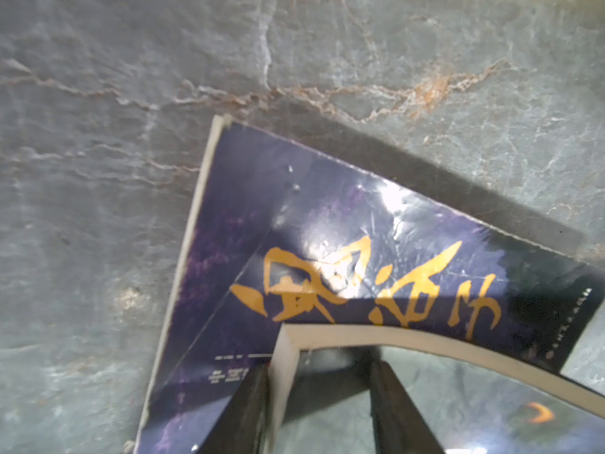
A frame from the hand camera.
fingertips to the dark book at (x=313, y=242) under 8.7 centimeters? yes
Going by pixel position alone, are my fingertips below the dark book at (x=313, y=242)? yes
